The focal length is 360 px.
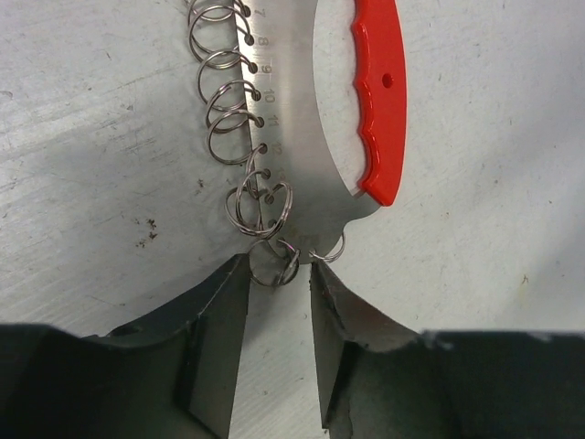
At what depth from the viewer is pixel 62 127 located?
116 mm

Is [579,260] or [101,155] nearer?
[101,155]

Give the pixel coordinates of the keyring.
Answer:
[260, 121]

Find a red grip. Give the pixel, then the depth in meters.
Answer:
[382,101], 0.170 meters

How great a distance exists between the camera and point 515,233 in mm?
249

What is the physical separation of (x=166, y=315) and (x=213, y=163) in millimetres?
73

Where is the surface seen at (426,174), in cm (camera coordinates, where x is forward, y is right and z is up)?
(19.9, 7.5, 2.7)

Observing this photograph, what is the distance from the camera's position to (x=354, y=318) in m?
0.084

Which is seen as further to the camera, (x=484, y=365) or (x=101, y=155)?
(x=101, y=155)

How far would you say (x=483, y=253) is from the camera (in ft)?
0.767

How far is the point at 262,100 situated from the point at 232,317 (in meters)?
0.090

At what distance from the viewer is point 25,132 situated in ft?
0.365

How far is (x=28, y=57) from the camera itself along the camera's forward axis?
10.9cm

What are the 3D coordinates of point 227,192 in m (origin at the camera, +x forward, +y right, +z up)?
(0.145, -0.026, 0.013)

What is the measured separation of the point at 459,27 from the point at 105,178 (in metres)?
0.197

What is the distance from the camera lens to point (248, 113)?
14.1cm

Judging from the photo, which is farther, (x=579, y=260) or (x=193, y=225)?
(x=579, y=260)

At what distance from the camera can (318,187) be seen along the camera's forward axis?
6.38 inches
